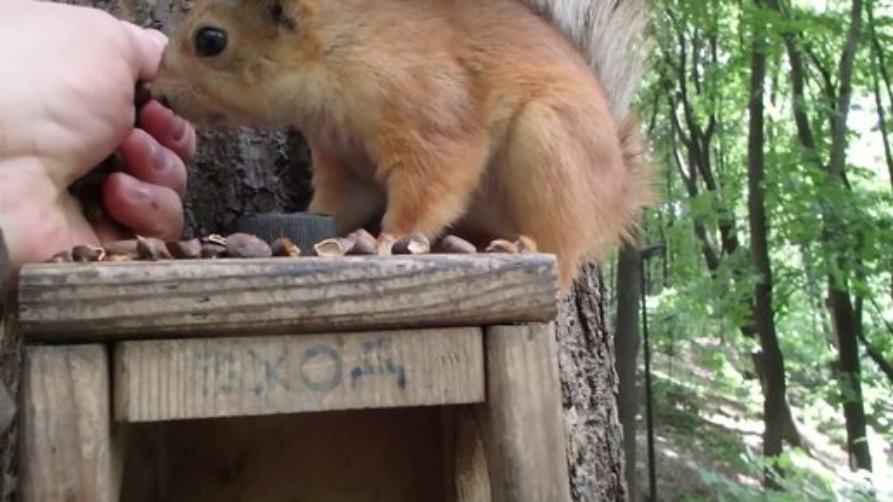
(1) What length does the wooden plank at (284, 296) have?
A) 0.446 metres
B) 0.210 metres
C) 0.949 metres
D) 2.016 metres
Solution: B
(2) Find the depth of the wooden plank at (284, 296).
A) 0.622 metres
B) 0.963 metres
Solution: A
